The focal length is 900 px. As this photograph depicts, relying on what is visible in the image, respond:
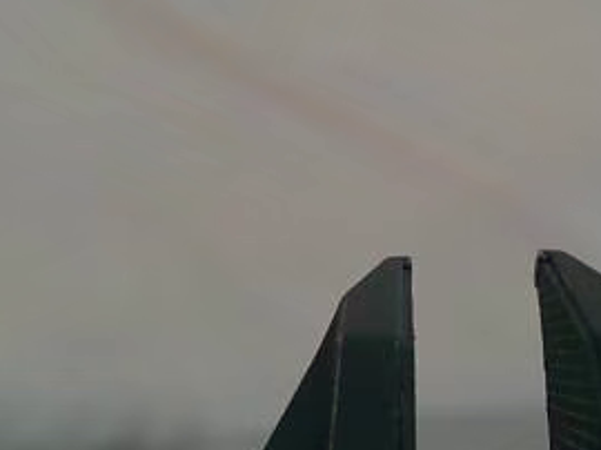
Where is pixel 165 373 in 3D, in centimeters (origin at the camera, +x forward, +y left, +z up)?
(36.0, 5.1, -5.7)

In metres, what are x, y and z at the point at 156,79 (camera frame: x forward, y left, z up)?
(0.415, 0.064, 0.066)

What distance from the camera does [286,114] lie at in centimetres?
40.4

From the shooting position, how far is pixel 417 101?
403 millimetres

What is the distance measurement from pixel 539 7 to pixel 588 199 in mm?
105

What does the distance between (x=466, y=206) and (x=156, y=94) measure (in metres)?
0.147

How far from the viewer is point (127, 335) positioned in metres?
0.367

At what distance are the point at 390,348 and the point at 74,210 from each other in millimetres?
323

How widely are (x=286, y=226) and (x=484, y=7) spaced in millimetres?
147

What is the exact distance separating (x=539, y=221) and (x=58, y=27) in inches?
9.37

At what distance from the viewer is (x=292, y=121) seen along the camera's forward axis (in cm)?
40.2

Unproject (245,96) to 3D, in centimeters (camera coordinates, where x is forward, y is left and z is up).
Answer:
(40.9, 2.4, 5.8)

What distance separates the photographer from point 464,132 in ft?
1.296

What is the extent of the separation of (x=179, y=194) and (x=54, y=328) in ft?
0.240

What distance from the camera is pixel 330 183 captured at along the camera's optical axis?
387mm

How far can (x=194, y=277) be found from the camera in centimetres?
37.4

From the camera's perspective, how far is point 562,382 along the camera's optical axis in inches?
3.70

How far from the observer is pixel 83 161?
1.312 feet
